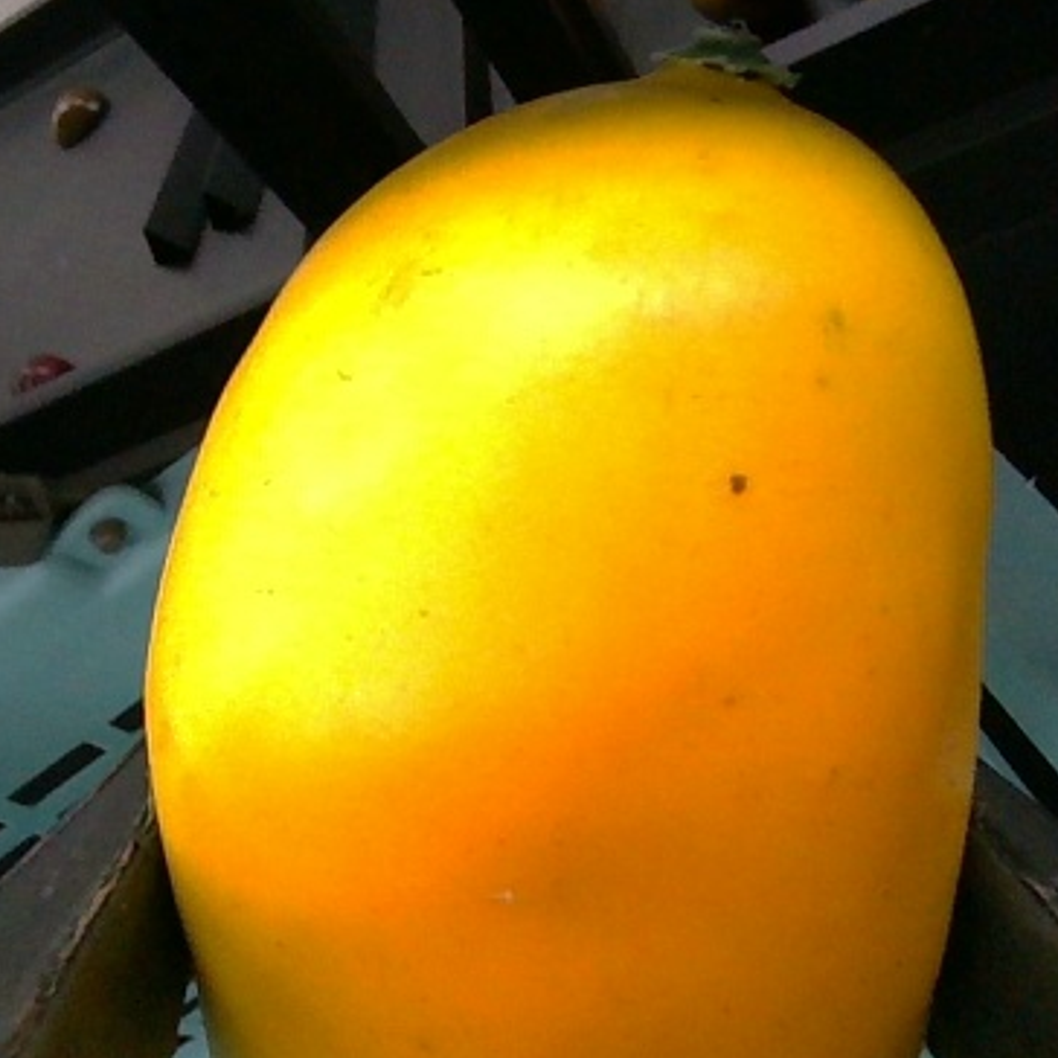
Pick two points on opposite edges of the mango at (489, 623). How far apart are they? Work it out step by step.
True span ≈ 5.4 cm
Edges: (152, 623), (980, 623)
Apparent span = 980 − 152 = 828 px
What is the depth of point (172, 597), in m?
0.079
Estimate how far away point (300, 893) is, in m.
0.069
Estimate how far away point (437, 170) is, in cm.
7.7
